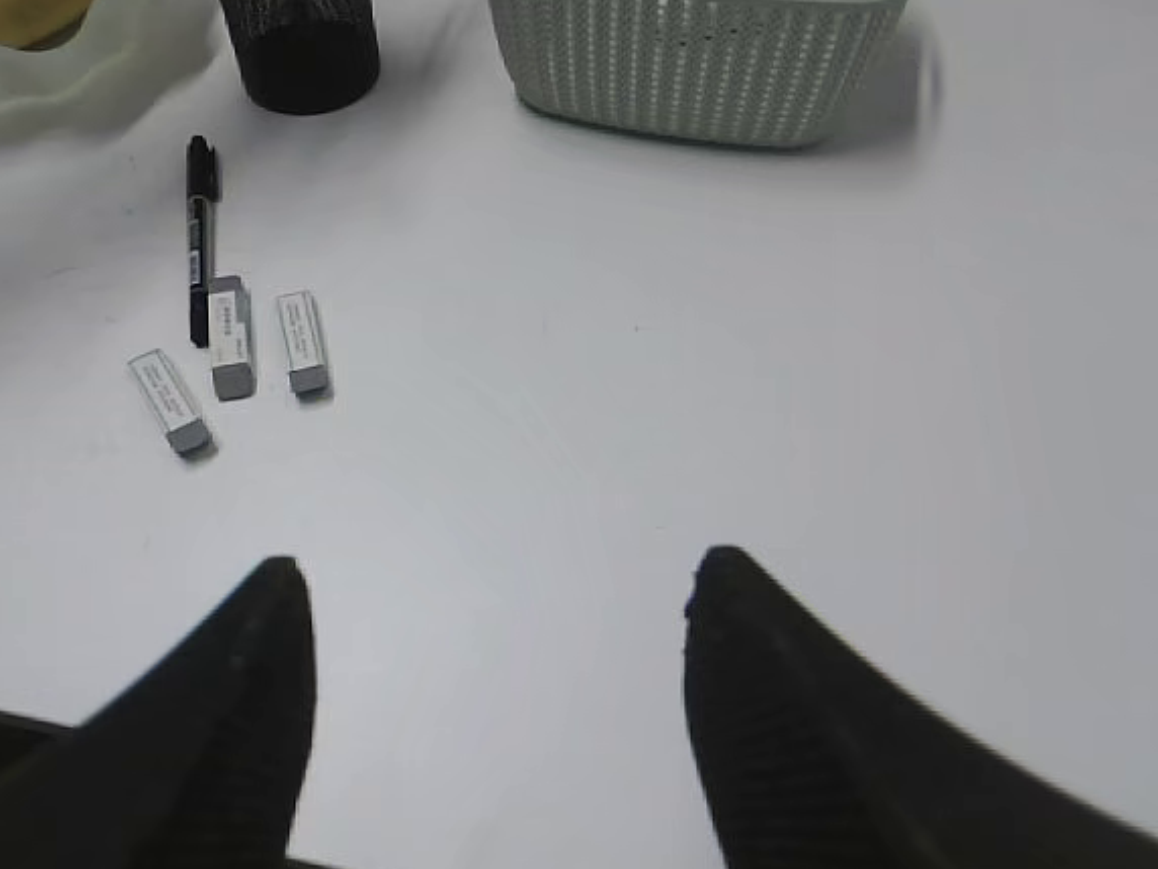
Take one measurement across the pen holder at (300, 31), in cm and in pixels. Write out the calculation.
True span ≈ 7.3 cm
Opposite edges: (233, 45), (377, 45)
Span in the image = 377 − 233 = 144 px
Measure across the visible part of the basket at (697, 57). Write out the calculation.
True span ≈ 17.3 cm
Opposite edges: (505, 61), (869, 61)
Span in the image = 869 − 505 = 364 px
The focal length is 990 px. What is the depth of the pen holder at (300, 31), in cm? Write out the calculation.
Depth = focal length × true span ÷ span in the image = 990 × 7.3 ÷ 144 = 50.2 cm
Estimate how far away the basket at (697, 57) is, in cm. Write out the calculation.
Depth = focal length × true span ÷ span in the image = 990 × 17.3 ÷ 364 = 47.1 cm
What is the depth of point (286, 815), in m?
0.109
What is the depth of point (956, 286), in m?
0.447
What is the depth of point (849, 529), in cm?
37.6
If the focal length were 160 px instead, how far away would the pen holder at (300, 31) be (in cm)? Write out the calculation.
Depth = focal length × true span ÷ span in the image = 160 × 7.3 ÷ 144 = 8.1 cm
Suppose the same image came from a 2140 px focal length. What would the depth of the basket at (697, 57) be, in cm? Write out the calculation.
Depth = focal length × true span ÷ span in the image = 2140 × 17.3 ÷ 364 = 101.7 cm
